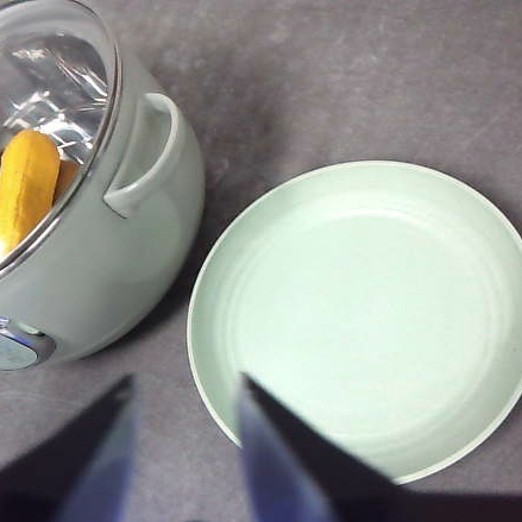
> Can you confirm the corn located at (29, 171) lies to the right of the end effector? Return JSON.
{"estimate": false}
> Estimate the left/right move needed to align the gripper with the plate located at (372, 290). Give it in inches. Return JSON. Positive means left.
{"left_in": -4.5}
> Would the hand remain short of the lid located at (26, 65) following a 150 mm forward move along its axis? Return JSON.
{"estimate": true}
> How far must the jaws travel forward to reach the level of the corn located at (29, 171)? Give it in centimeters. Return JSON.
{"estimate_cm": 29.7}
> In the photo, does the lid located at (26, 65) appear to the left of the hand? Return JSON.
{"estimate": true}
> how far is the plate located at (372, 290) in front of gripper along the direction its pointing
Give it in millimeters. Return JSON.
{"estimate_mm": 194}
